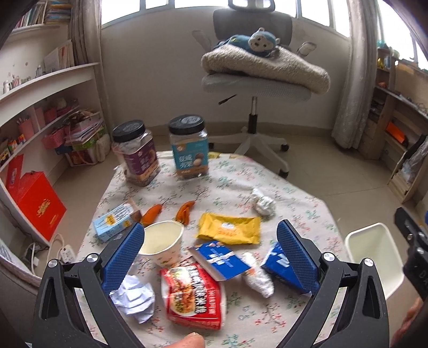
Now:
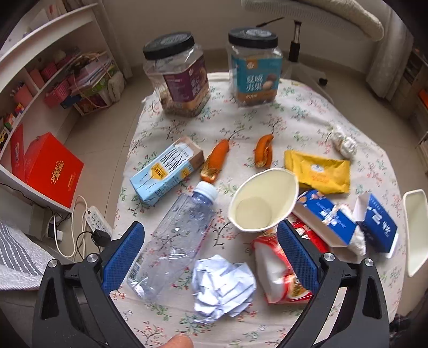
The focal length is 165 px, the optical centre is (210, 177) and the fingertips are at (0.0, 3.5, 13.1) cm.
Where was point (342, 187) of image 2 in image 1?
[250, 239]
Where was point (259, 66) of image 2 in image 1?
[187, 148]
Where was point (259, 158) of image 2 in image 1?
[178, 218]
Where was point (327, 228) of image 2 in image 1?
[211, 265]
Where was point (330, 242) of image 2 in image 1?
[216, 277]
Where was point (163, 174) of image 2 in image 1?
[113, 221]
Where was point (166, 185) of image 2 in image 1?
[113, 229]
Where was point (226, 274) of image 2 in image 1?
[136, 288]
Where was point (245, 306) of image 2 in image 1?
[148, 316]
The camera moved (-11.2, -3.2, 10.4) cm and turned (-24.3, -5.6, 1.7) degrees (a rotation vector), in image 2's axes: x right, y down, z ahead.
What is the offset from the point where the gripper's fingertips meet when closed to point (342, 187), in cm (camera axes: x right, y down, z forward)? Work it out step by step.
Match in image 1: (250, 239)
Lens distortion: too large to triangulate
Depth by eye ≈ 21.4 cm
Right of the camera ≈ 22.3 cm
Down from the camera ≈ 1.7 cm
Offset = (right, down, depth) - fingertips = (22.3, 1.7, 21.4) - (0.0, 3.5, 13.1) = (22.3, -1.8, 8.3) cm
Between the fingers? no
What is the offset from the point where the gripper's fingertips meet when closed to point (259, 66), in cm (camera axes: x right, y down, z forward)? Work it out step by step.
Match in image 1: (187, 148)
Lens distortion: too large to triangulate
Depth by eye ≈ 23.7 cm
Right of the camera ≈ 8.7 cm
Down from the camera ≈ -19.7 cm
Offset = (right, down, depth) - fingertips = (8.7, -19.7, 23.7) - (0.0, 3.5, 13.1) = (8.7, -23.2, 10.6) cm
Between the fingers? no
